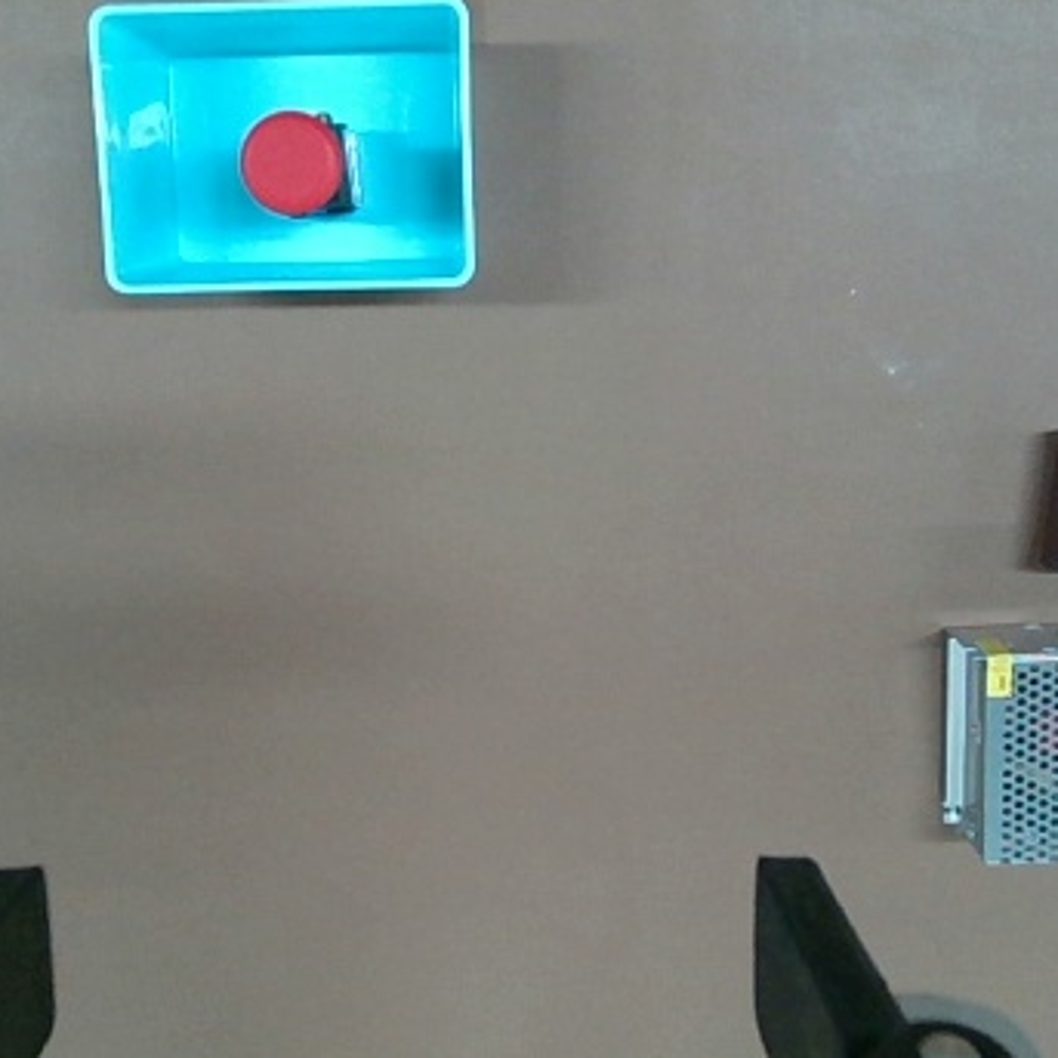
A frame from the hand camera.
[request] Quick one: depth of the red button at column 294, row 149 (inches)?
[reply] About 18 inches from the camera.
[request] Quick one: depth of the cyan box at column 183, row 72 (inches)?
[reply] About 20 inches from the camera.
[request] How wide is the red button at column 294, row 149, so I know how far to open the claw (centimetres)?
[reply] Looks like 4 centimetres.
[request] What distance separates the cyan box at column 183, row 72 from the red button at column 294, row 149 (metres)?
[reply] Somewhere around 0.10 metres.
